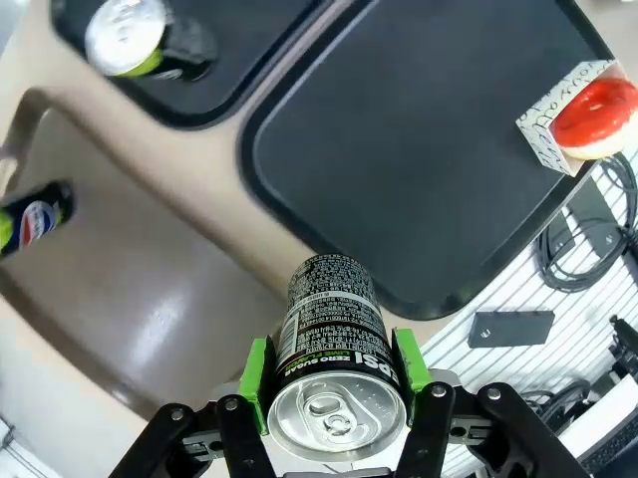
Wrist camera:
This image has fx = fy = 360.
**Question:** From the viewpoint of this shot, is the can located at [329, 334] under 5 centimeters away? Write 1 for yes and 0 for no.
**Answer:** 0

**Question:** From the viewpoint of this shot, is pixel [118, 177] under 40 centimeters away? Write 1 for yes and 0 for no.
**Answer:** 1

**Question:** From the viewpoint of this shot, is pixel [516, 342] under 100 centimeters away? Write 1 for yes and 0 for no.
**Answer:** 1

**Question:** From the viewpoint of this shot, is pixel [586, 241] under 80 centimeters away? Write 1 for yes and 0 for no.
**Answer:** 1

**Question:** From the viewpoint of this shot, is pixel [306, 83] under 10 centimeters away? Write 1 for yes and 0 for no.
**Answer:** 0

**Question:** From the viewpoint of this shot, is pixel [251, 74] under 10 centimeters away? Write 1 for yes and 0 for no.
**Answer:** 0

